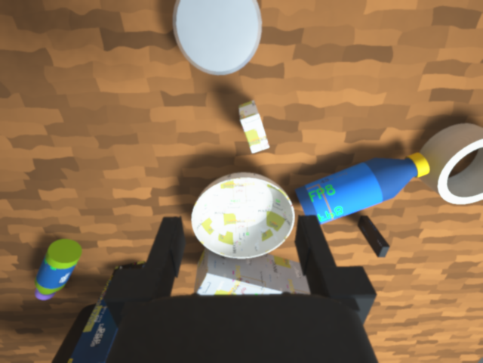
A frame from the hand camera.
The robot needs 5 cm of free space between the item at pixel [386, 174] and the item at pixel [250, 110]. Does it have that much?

Yes.

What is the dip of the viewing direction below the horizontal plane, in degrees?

59

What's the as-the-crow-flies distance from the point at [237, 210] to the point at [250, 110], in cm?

16

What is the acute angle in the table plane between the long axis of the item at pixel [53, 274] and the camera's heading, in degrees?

39

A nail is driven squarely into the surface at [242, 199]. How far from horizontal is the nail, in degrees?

90

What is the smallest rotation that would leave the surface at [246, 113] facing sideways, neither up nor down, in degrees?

0

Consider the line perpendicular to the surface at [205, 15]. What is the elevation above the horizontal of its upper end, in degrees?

90

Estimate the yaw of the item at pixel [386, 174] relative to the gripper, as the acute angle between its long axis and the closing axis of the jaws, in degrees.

25

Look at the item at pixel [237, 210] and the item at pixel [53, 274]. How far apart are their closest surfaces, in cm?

20

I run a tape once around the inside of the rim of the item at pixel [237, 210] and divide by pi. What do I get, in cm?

14

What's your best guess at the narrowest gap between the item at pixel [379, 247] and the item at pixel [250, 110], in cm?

22

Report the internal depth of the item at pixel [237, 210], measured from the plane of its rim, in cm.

4

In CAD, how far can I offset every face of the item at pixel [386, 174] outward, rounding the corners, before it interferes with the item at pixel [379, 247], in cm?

5

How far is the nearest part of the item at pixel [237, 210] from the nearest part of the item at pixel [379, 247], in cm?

13

